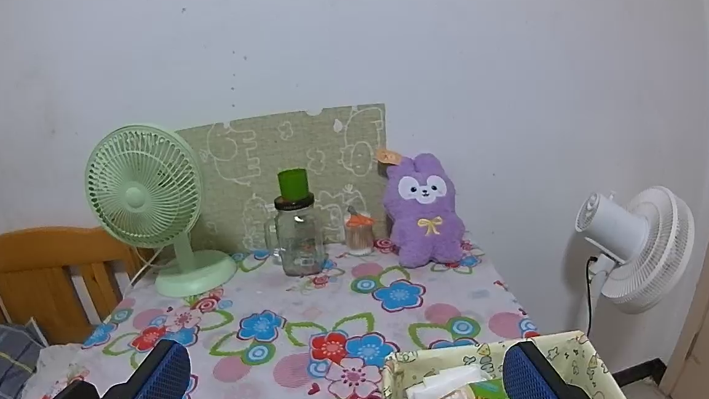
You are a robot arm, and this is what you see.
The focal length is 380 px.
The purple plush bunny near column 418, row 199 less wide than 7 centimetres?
No.

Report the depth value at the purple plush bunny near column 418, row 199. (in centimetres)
68.0 centimetres or so.

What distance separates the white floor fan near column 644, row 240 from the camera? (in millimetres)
It's roughly 610 millimetres from the lens.

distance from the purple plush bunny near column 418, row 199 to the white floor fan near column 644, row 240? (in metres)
Estimated: 0.500 metres.

